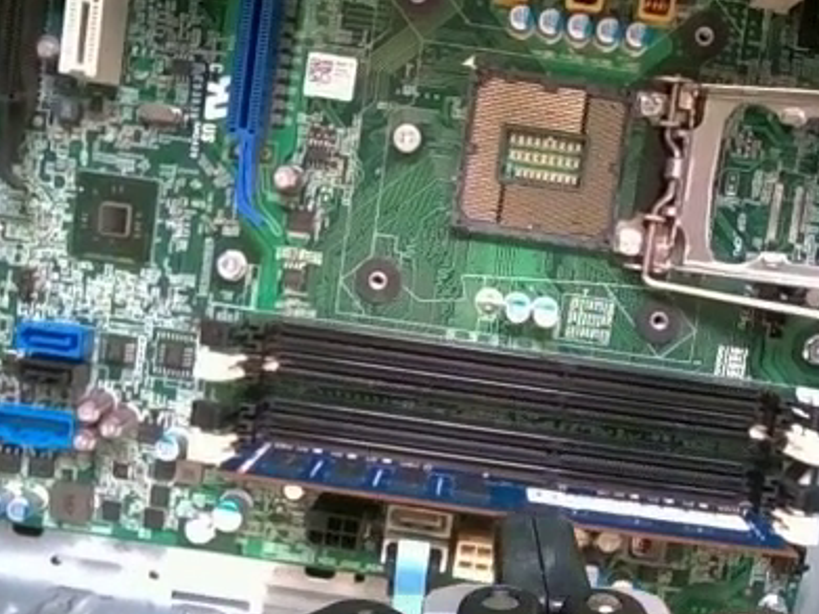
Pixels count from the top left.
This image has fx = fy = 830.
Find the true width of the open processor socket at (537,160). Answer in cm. That'd be about 4.0 cm.
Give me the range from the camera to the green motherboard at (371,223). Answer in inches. Depth: 8.6 in.
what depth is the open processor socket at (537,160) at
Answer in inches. 8.5 in or so.
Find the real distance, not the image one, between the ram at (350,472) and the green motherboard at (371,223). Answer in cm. My estimate is 6.5 cm.
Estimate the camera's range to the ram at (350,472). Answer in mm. 205 mm.
